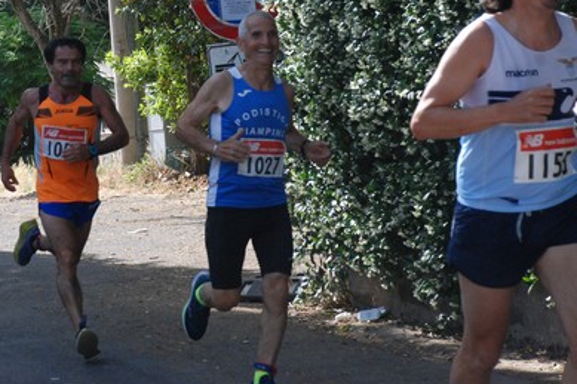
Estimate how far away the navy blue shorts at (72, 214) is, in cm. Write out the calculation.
Opposite edges: (37, 207), (99, 205)
Physical size ≈ 35.8 cm
Apparent size = √((99 − 37)² + (207 − 205)²) = 62 px
Focal length ≈ 1420 px
Distance = focal length × physical size / apparent size = 1420 × 35.8 / 62 = 819.9 cm
